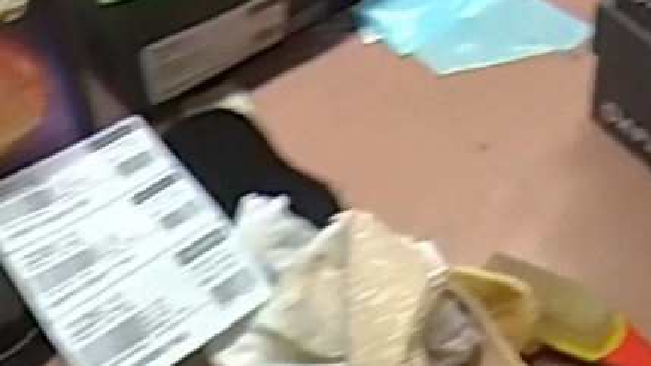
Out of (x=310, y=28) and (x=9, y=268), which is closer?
(x=9, y=268)

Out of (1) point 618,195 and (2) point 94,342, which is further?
(1) point 618,195

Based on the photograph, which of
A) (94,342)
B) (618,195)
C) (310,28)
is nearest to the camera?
(94,342)

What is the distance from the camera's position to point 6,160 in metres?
0.638

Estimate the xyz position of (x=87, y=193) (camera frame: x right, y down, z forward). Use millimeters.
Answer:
(-130, 6, 621)

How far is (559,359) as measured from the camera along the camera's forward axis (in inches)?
22.22

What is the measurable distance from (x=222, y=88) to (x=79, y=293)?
0.609 ft

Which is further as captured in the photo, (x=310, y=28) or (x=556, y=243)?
(x=310, y=28)

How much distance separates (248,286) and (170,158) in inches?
3.71

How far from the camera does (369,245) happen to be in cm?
55.7

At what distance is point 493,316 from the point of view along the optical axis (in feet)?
1.844

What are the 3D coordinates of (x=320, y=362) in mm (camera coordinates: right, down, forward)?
(-2, 91, 570)

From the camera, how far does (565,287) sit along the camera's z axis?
0.578 metres

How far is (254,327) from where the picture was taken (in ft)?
1.864

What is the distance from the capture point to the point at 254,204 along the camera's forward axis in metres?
0.597

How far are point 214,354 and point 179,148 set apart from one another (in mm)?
126

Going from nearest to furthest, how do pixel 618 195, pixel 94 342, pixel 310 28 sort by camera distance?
pixel 94 342, pixel 618 195, pixel 310 28

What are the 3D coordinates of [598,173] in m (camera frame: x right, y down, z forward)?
(0.159, -0.005, 0.639)

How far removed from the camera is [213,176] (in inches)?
24.26

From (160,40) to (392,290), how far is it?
0.770 feet

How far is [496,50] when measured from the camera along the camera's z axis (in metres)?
0.729

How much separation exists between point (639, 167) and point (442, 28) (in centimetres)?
18.2

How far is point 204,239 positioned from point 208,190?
1.24 inches
